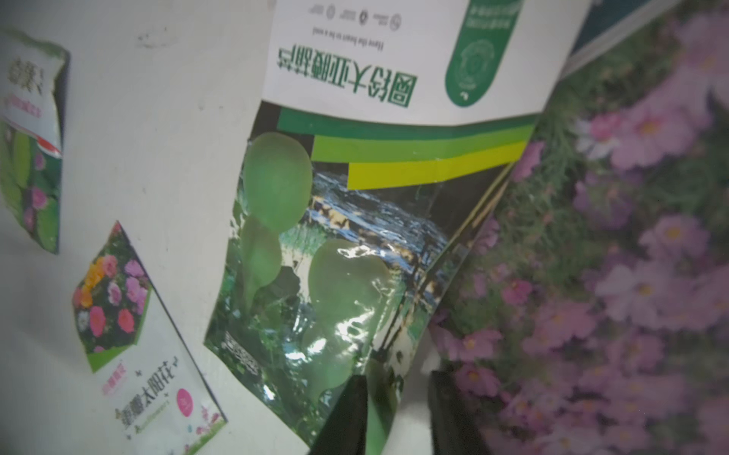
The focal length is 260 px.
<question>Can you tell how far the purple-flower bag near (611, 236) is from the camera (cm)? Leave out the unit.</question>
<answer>7</answer>
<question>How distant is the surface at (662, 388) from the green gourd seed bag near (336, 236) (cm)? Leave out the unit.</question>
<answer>11</answer>
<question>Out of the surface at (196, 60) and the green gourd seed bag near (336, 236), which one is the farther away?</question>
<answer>surface at (196, 60)</answer>
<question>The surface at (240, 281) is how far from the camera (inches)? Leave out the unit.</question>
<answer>5</answer>
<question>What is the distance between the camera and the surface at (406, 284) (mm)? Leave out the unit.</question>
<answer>92</answer>
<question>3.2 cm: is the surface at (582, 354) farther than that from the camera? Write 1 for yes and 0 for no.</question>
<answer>1</answer>
